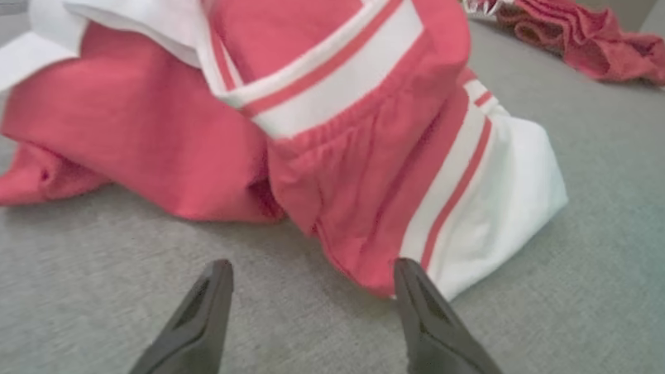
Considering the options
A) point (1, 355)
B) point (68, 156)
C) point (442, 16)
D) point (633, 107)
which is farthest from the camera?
point (633, 107)

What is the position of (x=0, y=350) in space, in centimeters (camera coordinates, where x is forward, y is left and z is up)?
(9.0, 8.3, -4.0)

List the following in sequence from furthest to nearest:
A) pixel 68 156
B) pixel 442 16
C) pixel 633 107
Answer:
pixel 633 107 → pixel 442 16 → pixel 68 156

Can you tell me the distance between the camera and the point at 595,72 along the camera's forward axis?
14.62 inches

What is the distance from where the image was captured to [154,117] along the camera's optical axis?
12.6cm

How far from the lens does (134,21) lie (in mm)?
123

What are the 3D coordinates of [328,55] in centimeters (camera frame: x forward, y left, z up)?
(11.2, 0.1, 3.5)

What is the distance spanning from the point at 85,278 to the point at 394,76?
0.10m

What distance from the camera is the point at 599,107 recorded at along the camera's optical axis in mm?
316

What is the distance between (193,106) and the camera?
0.431 ft

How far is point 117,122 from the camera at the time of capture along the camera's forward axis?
4.79 inches

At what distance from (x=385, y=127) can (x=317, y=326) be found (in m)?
0.06

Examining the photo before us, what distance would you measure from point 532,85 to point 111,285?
0.31m

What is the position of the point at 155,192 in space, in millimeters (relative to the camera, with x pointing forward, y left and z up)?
(129, 58, -2)

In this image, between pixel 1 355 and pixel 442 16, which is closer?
pixel 1 355

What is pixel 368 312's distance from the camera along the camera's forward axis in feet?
0.41

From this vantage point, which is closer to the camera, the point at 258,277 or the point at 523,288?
the point at 258,277

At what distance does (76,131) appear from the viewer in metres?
0.12

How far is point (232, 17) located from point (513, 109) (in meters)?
0.21

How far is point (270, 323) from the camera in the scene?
0.374ft

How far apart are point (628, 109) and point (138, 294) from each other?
37.5 centimetres

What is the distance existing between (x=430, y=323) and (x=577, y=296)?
0.363ft
